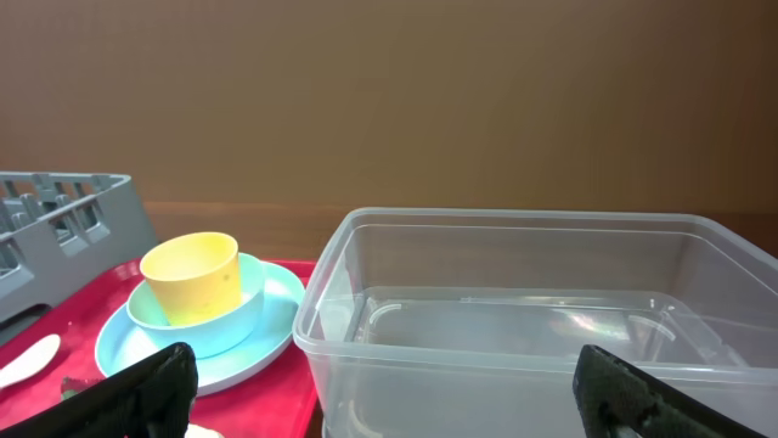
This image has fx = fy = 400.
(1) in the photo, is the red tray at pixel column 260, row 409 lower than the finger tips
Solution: yes
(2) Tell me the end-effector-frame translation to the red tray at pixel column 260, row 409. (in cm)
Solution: 9.6 left / 18.5 down / 13.8 forward
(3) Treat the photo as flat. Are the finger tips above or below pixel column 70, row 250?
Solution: below
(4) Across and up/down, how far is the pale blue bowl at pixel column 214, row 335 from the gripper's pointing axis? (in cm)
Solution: 13.9 left / 14.7 down
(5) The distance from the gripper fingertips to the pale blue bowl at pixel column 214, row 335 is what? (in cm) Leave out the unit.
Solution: 26.8
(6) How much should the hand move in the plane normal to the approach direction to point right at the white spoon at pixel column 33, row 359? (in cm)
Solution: 31.0 left / 18.5 down
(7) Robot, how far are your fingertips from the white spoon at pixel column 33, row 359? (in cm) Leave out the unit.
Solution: 40.7
